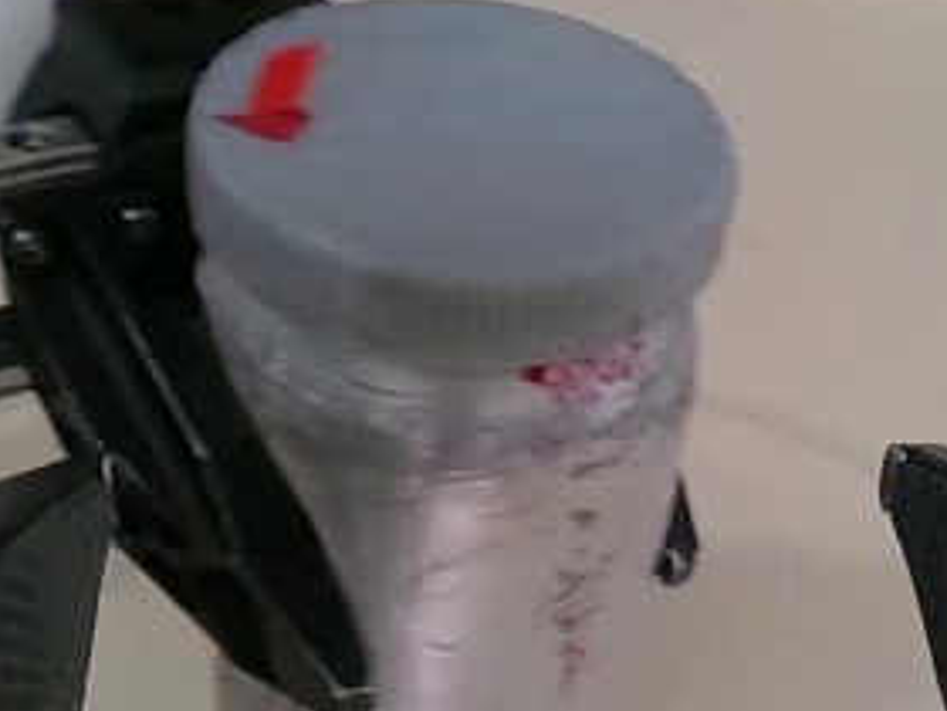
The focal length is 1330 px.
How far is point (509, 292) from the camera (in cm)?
10.1
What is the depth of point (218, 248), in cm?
10.9
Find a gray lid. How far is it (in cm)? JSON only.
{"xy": [502, 184], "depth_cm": 11.0}
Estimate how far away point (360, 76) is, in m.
0.12
